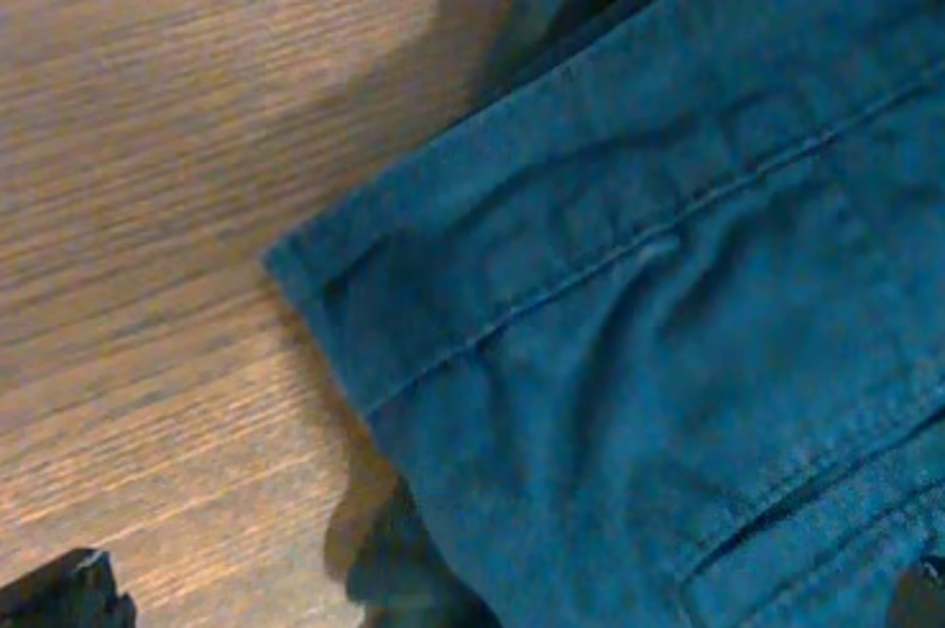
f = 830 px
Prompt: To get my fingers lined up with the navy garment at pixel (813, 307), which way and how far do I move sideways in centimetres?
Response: right by 5.7

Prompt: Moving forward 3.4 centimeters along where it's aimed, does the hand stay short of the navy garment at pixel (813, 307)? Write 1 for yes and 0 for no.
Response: 1

